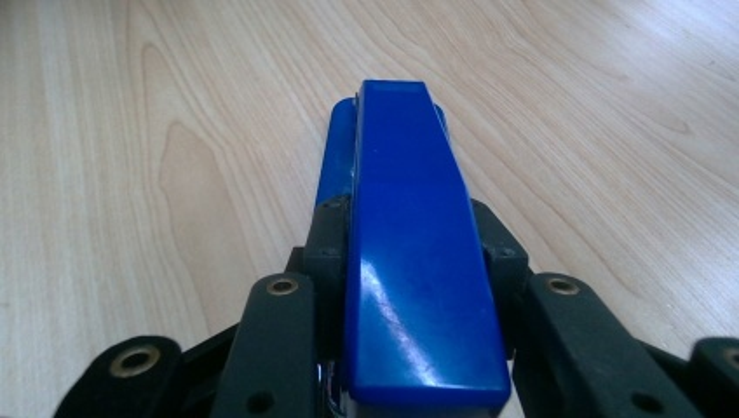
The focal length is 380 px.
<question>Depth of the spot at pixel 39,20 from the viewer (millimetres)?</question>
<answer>193 millimetres.</answer>
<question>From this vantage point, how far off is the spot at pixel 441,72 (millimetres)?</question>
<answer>196 millimetres.</answer>
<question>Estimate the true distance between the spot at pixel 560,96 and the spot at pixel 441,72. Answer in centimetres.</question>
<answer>6.2 centimetres.</answer>
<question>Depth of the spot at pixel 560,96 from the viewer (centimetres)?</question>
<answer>19.3 centimetres.</answer>
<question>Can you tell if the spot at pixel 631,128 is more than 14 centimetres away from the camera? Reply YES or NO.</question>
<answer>YES.</answer>
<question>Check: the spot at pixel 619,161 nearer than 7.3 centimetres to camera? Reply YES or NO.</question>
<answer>NO.</answer>
